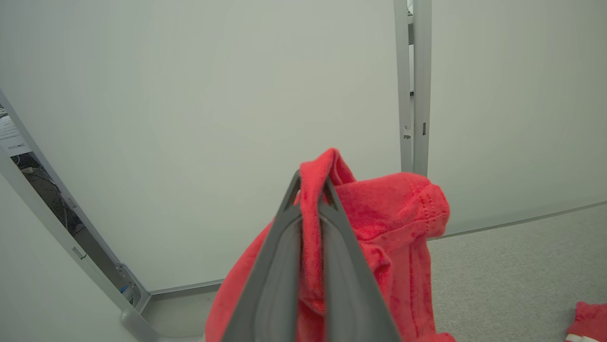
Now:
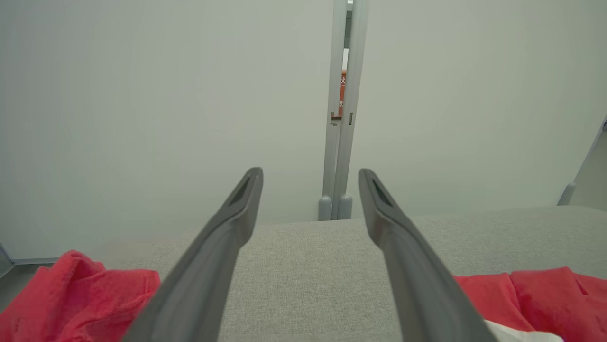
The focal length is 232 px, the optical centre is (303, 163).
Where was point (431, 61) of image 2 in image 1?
[506, 56]
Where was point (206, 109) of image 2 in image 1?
[286, 146]
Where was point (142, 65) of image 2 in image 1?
[228, 120]
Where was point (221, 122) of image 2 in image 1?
[299, 155]
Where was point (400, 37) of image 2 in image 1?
[470, 41]
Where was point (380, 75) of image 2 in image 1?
[450, 82]
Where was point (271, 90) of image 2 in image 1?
[342, 119]
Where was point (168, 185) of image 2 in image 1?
[260, 215]
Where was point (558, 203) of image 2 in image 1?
out of view
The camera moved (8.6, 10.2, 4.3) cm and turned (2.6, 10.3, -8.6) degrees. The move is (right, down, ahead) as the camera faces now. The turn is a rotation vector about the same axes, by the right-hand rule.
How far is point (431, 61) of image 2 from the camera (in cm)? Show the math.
In image 1: (506, 56)
Lens distortion: too large to triangulate
Depth ≈ 59.6 cm
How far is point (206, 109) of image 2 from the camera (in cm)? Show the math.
In image 1: (286, 146)
Lens distortion: small
Without the rotation = (286, 146) rotated by (-2.6, -10.3, 8.6) degrees = (245, 151)
Parallax in y = 151 - 109 = 42 px
Pixels from centre = 151 - 163 = -12 px
Depth = (focal length × move down - pixels from centre × move ahead) / parallax = (232 × 10.2 - (-12) × 4.3) / 42 = (2366.4 - (-51.6)) / 42 = 2418 / 42 = 57.6 cm
